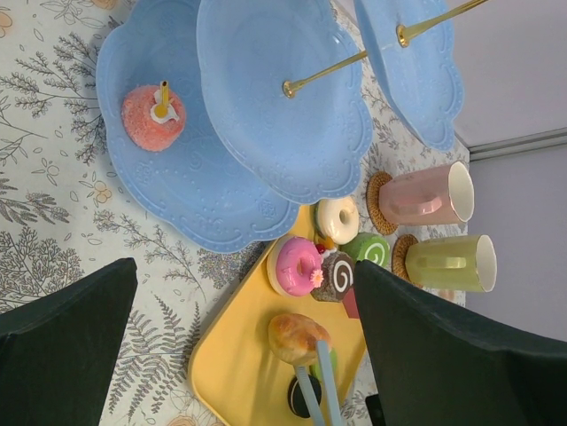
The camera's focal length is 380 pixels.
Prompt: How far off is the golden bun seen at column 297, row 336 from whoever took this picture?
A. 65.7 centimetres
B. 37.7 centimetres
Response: B

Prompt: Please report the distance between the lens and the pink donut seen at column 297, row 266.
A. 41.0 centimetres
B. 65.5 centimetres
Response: A

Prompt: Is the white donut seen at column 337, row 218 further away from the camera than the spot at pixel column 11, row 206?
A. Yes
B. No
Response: A

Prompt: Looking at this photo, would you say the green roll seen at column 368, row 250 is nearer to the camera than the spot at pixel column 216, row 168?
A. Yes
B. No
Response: B

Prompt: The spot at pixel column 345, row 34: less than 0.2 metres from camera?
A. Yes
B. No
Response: B

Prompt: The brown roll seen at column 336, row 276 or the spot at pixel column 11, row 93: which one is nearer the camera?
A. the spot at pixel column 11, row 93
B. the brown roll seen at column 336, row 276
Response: A

